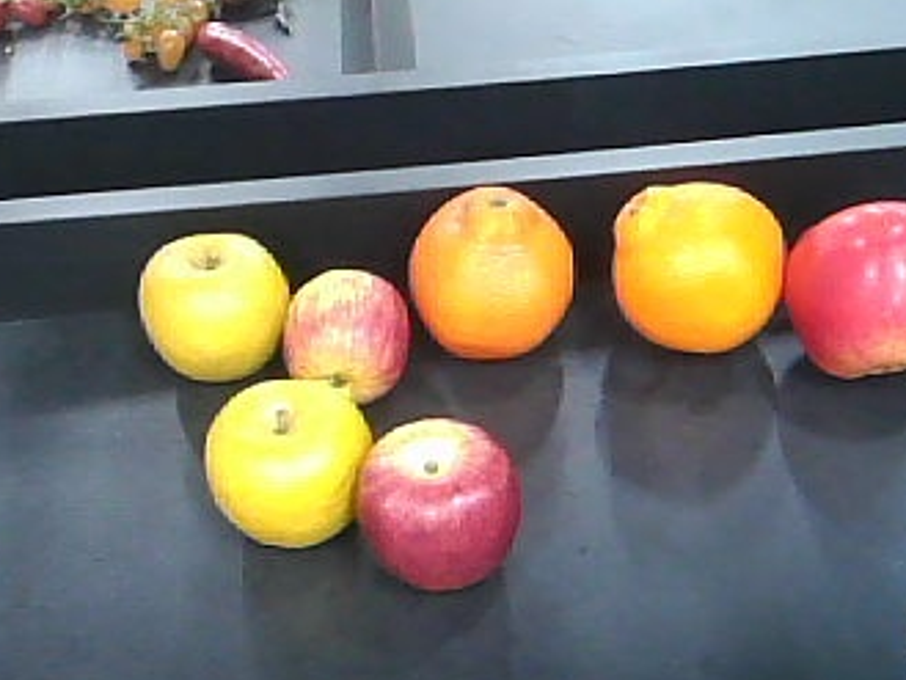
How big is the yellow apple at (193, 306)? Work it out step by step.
Physical size: about 7.7 cm
Opposite edges: (139, 306), (287, 306)
Size in pixels = 287 - 139 = 148 px
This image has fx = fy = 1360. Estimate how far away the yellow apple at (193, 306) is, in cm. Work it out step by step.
Depth = focal length * physical size / size in pixels = 1360 * 7.7 / 148 = 70.8 cm
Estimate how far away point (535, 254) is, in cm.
71.2
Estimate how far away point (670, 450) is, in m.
0.71
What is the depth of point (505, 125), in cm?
84.7
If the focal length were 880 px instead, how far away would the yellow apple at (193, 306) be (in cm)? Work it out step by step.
Depth = focal length * physical size / size in pixels = 880 * 7.7 / 148 = 45.8 cm
